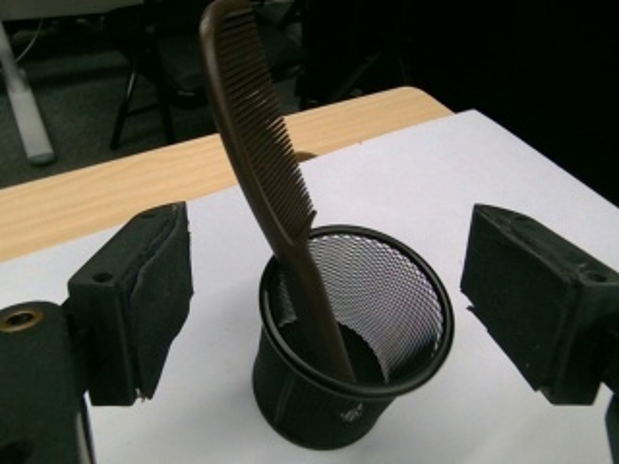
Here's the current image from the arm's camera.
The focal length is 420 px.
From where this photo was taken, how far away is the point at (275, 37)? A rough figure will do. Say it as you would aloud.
One hundred three centimetres
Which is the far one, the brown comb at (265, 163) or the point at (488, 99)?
The point at (488, 99)
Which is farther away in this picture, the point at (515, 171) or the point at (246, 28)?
The point at (515, 171)
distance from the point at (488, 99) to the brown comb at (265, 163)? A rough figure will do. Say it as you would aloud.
One hundred twelve centimetres
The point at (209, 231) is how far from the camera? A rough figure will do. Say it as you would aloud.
Thirty-three centimetres
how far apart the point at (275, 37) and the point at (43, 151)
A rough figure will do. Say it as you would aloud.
Seventy-five centimetres
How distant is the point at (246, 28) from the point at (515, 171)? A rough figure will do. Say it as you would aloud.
Thirty-seven centimetres
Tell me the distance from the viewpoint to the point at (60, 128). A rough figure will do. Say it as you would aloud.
One hundred thirty-four centimetres
